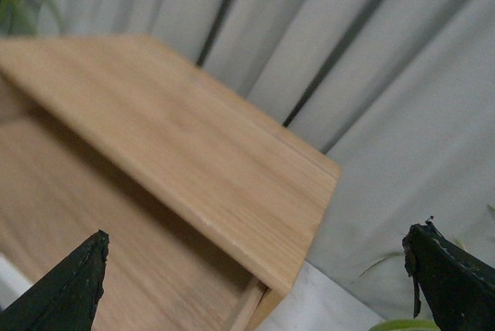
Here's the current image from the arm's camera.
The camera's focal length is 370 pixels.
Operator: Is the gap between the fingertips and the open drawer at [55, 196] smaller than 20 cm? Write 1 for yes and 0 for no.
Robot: 0
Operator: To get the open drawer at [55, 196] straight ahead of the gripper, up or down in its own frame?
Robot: down
